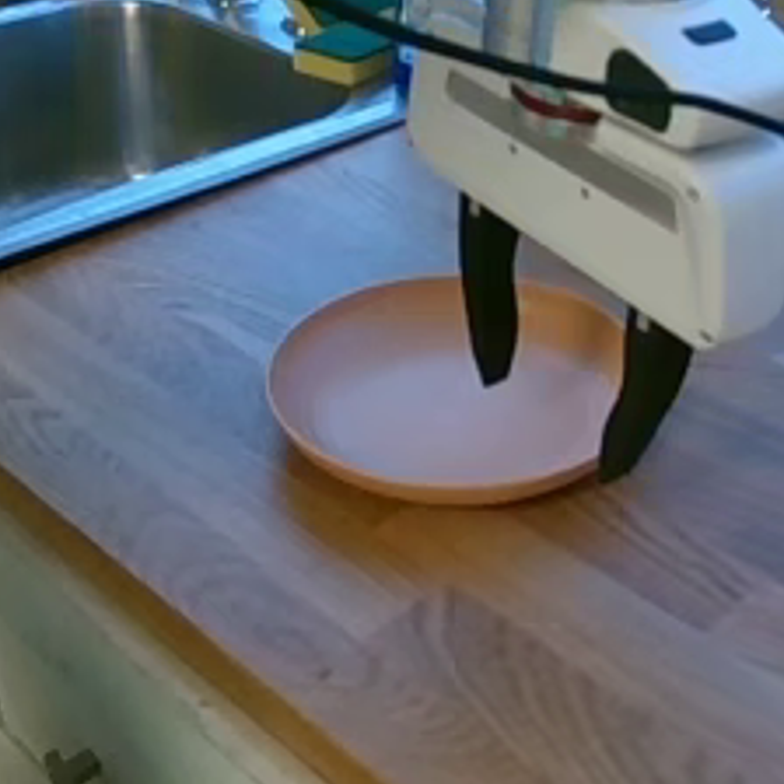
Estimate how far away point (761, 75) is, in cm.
46.6
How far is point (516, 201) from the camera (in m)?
0.569
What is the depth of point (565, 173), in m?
0.538
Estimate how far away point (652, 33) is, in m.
0.470
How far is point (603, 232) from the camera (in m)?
0.529
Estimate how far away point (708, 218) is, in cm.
47.1
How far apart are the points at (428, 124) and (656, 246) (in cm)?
14.4
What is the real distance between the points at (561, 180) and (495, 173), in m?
0.043
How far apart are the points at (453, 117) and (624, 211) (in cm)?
10.9
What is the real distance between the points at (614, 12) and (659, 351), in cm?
13.6
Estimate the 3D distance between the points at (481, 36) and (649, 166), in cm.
10.4
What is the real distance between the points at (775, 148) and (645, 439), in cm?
15.0
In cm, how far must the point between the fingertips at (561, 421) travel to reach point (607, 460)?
4.5
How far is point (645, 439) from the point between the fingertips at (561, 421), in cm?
5.5
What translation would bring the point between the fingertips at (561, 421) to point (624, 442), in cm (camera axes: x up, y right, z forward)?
-0.6, 2.2, -5.4
